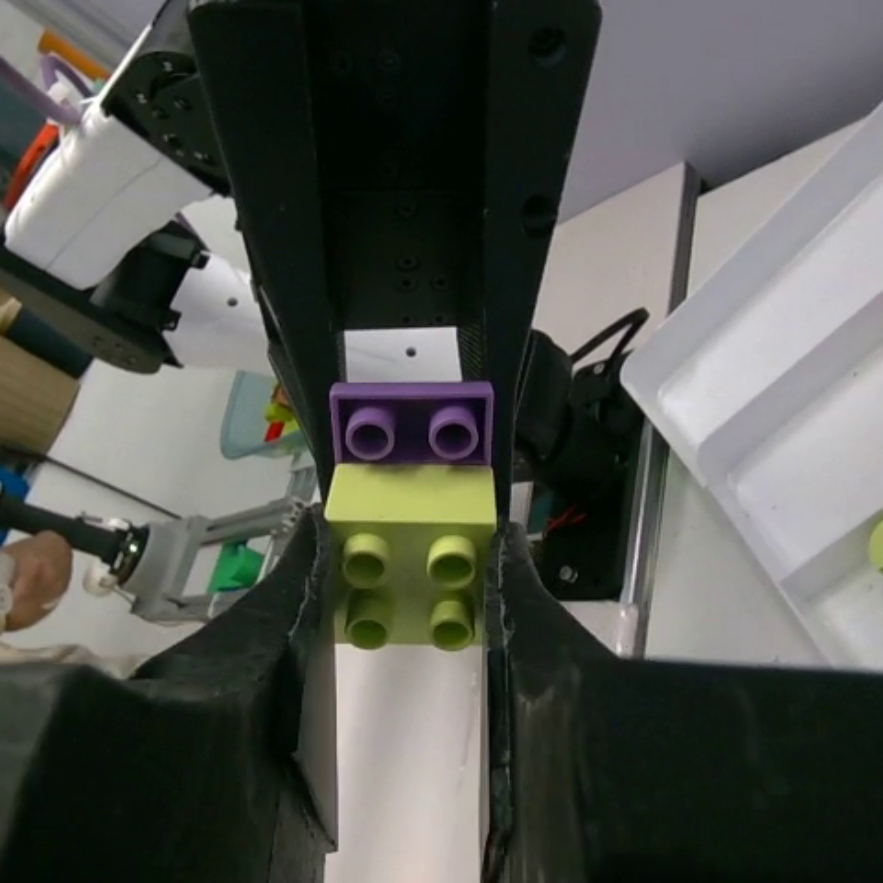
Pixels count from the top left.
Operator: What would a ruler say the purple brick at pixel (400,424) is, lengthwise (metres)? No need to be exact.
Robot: 0.03 meters
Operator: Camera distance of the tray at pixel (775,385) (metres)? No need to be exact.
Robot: 0.43 meters
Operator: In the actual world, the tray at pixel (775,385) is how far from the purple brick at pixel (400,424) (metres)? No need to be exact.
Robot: 0.35 meters
